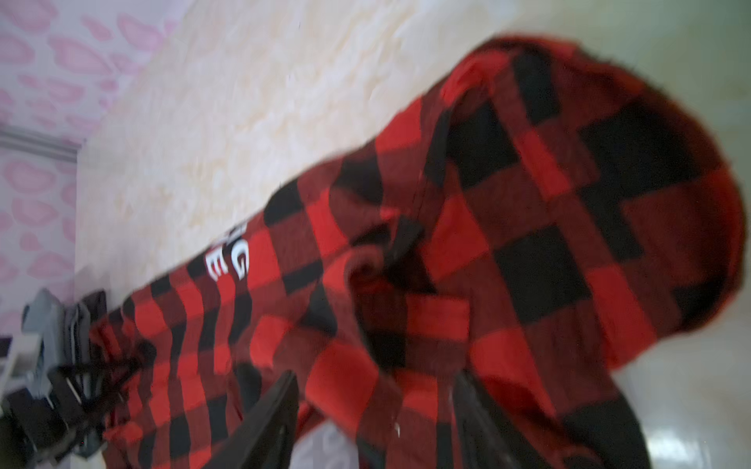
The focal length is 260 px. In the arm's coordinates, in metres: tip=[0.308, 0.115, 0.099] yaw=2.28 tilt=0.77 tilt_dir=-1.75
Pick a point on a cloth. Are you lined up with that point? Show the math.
Cloth: pixel (525, 235)
Spot straight below the gripper: (433, 337)
Error right in the image ~ 0.050 m
Error up in the image ~ 0.056 m
Image right, in the arm's axes = (cos(yaw), sin(yaw)) = (cos(2.28), sin(2.28)) = (-0.651, 0.759)
Image up, in the arm's axes = (-sin(yaw), cos(yaw)) = (-0.759, -0.651)
Move = error right * image right + error up * image up = 0.050 * (-0.651, 0.759) + 0.056 * (-0.759, -0.651) = (-0.075, 0.001) m
Goal = tip + move = (0.308, 0.115) + (-0.075, 0.001) = (0.233, 0.116) m
Length of the move = sqrt((-0.075)**2 + 0.001**2) = 0.075 m
Lined up (within 0.02 m)? 0.075 >= 0.02, so no
